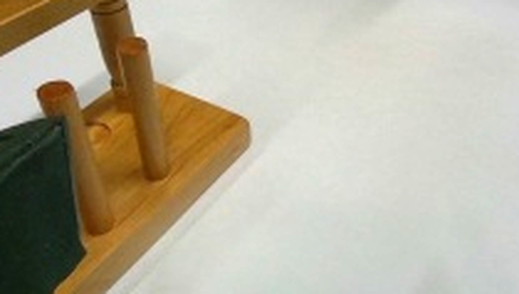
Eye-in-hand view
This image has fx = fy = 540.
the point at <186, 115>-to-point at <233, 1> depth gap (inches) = 4.2
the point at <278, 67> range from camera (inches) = 11.2
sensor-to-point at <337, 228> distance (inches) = 8.0
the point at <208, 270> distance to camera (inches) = 7.6
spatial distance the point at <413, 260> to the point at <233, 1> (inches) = 8.4
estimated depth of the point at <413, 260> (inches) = 7.5
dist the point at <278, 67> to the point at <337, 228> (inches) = 4.4
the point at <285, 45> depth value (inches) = 11.7
